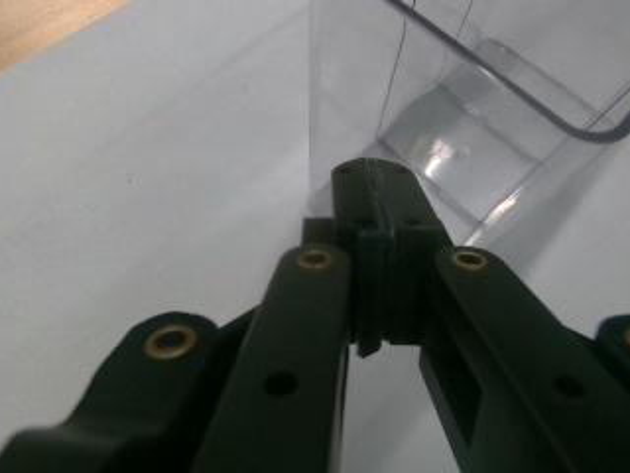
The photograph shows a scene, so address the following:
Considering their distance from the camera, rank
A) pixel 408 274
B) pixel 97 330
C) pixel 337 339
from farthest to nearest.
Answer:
1. pixel 97 330
2. pixel 408 274
3. pixel 337 339

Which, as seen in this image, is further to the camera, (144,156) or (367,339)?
(144,156)

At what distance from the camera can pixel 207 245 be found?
158 millimetres

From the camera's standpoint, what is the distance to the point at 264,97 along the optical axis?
0.184m

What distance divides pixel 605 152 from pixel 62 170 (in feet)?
0.725

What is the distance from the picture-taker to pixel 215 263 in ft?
0.509

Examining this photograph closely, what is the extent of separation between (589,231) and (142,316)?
0.169 m

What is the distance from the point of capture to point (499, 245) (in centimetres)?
15.9

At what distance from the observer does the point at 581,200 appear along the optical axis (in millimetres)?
166

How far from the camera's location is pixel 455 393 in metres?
0.077

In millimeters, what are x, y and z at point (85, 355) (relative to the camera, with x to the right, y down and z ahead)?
(-74, 39, 142)

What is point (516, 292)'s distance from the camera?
0.232 ft

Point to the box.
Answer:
[552, 109]

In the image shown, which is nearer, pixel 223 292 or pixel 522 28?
pixel 223 292

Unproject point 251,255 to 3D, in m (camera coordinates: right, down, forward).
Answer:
(-0.023, 0.007, 0.156)

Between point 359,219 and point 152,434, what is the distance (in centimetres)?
5.8

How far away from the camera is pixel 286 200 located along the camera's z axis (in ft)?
0.542

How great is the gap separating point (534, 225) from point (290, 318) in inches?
5.18
